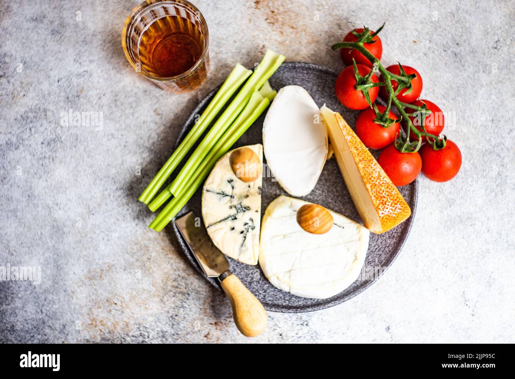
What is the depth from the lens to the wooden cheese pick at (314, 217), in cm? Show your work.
Edge pixels: (296, 219), (333, 219)
Physical size parallel to the image plane ≈ 3.3 cm
Size in pixels = 333 - 296 = 37 px
Focal length ≈ 670 px
Distance = focal length * physical size / size in pixels = 670 * 3.3 / 37 = 59.8 cm
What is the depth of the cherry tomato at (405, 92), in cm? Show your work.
Edge pixels: (385, 68), (422, 80)
Physical size parallel to the image plane ≈ 3.6 cm
Size in pixels = sqrt((422 - 385)^2 + (80 - 68)^2) = 39 px
Distance = focal length * physical size / size in pixels = 670 * 3.6 / 39 = 61.8 cm
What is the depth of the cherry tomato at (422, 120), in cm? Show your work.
Edge pixels: (405, 111), (442, 111)
Physical size parallel to the image plane ≈ 3.5 cm
Size in pixels = 442 - 405 = 37 px
Distance = focal length * physical size / size in pixels = 670 * 3.5 / 37 = 63.4 cm
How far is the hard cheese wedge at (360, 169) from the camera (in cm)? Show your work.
Edge pixels: (320, 109), (397, 225)
Physical size parallel to the image plane ≈ 12.5 cm
Size in pixels = sqrt((397 - 320)^2 + (225 - 109)^2) = 139 px
Distance = focal length * physical size / size in pixels = 670 * 12.5 / 139 = 60.3 cm
